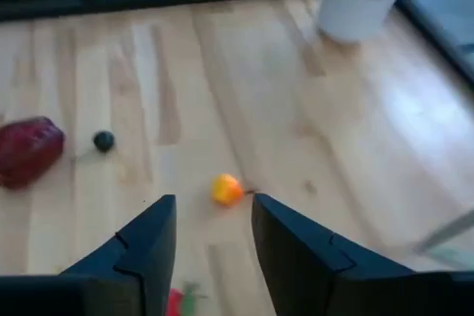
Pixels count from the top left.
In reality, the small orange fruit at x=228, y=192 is 3.1 cm wide.
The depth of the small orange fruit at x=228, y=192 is 32.8 cm.
